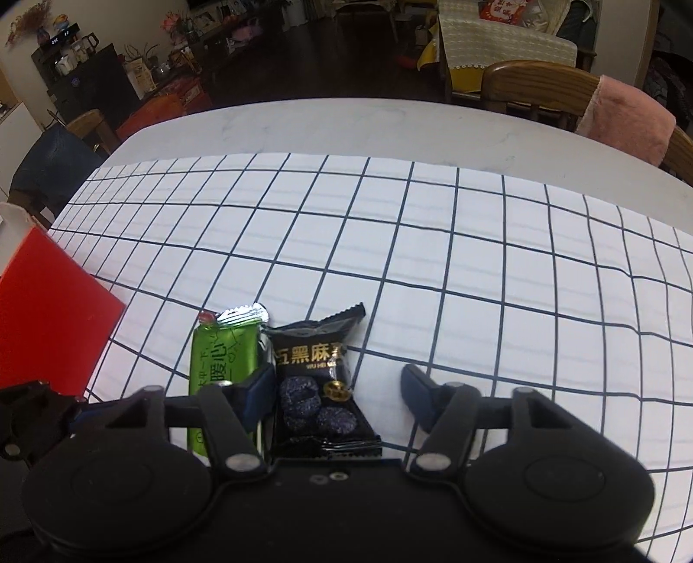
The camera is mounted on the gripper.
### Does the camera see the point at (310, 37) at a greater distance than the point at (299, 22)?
No

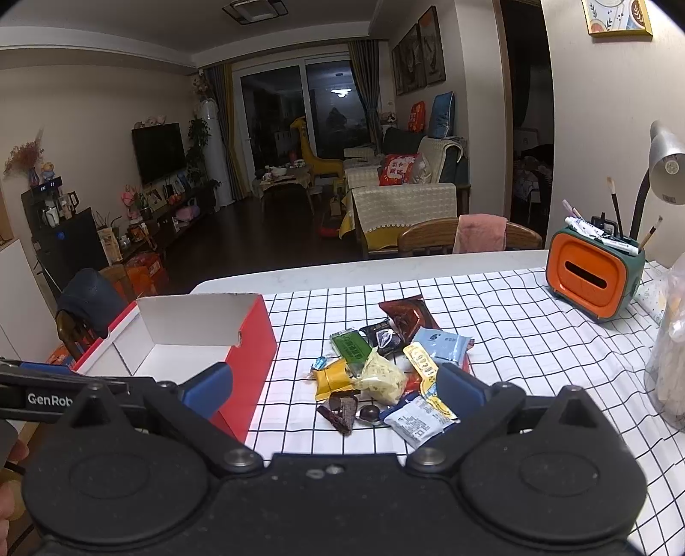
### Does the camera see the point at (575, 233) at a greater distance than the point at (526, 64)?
No

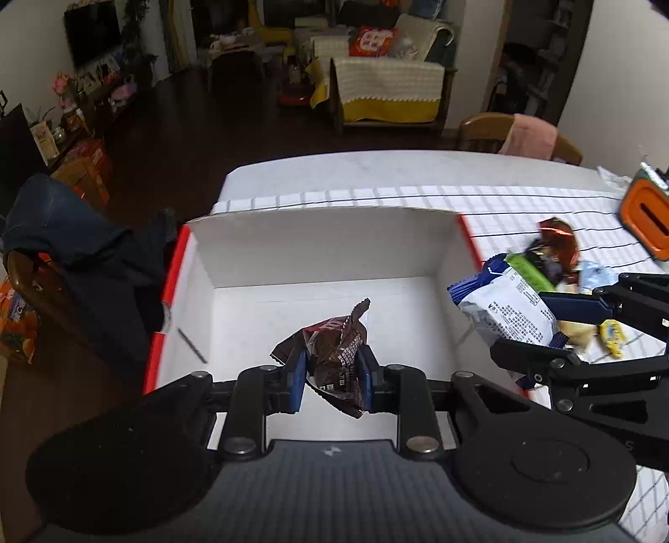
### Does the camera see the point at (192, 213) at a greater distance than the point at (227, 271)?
Yes

